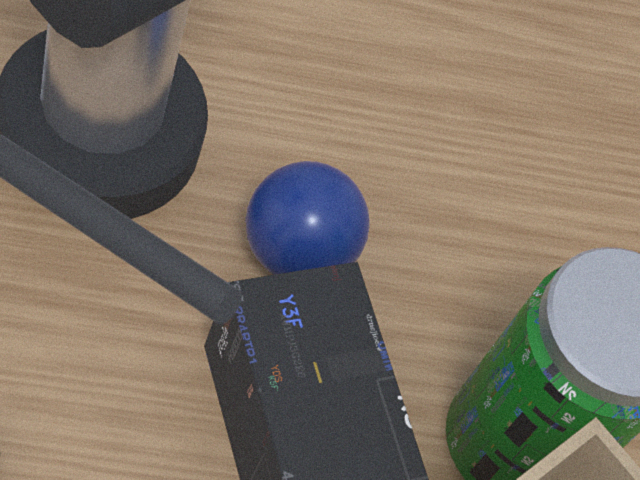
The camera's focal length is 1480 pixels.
Query: how much deeper in the frame is pixel [549, 199] than the ball @ [306, 218]
No need to be exact. Answer in a sentence.
Result: Pixel [549, 199] is farther by 12 centimeters.
Query: i need the depth for pixel [28, 341]
No need to be exact. Tell me briefly.
Result: Maybe 76 centimeters.
Query: What's the camera depth reading for pixel [207, 78]? No need to be exact. Tell me briefly.
Result: Maybe 87 centimeters.
